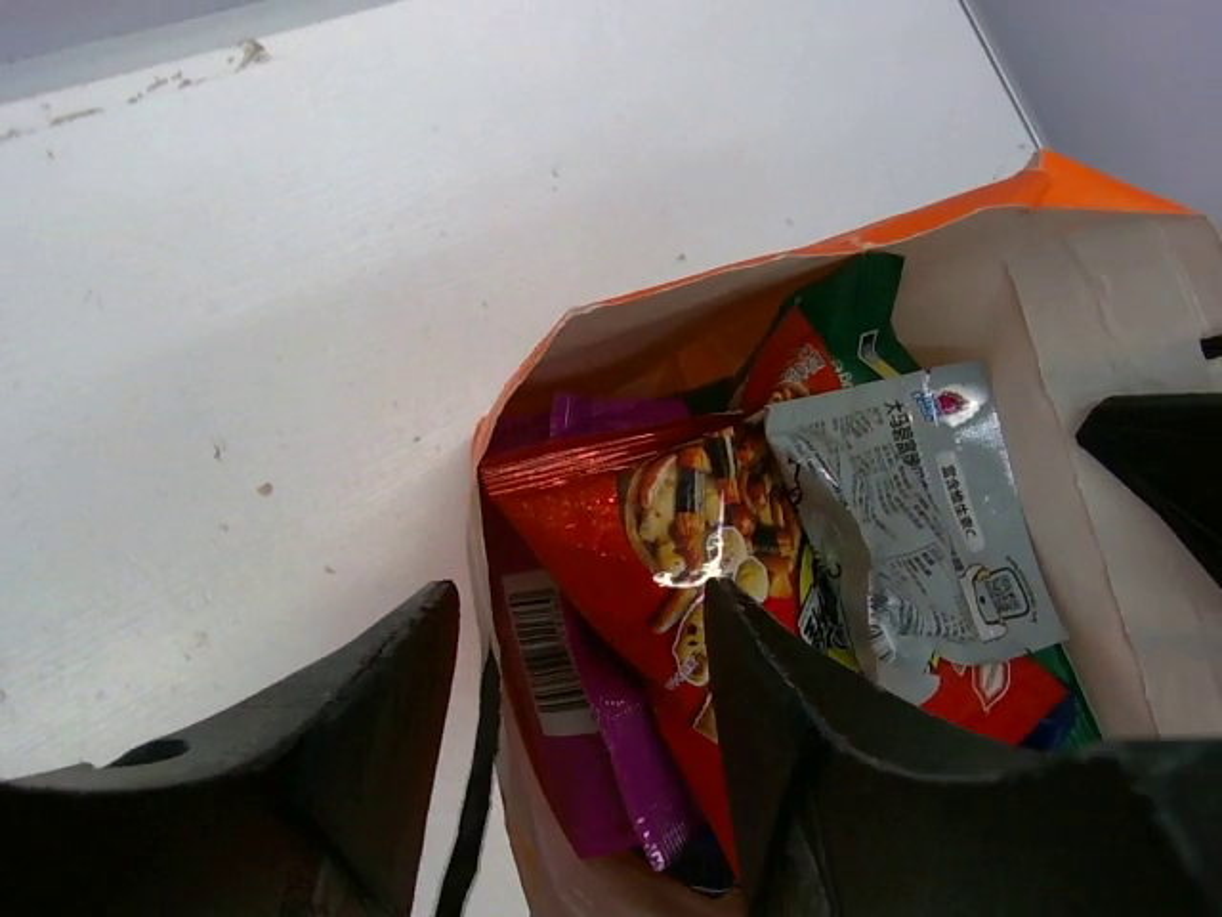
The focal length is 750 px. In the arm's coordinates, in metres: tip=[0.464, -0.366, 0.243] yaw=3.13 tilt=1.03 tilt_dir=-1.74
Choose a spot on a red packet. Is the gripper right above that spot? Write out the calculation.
Red packet: pixel (650, 518)
Spot straight below the gripper: (562, 587)
Gap right in the image ~ 0.020 m
Gap up in the image ~ 0.015 m
Image right, in the arm's axes = (cos(yaw), sin(yaw)) = (cos(3.13), sin(3.13)) = (-1.000, 0.012)
Image up, in the arm's axes = (-sin(yaw), cos(yaw)) = (-0.012, -1.000)
Move = gap right * image right + gap up * image up = 0.020 * (-1.000, 0.012) + 0.015 * (-0.012, -1.000) = (-0.020, -0.015) m
Target = tip + move = (0.464, -0.366) + (-0.020, -0.015) = (0.444, -0.381) m
Distance to move = sqrt((-0.020)**2 + (-0.015)**2) = 0.025 m
Lined up (within 0.02 m)? 0.025 >= 0.02, so no
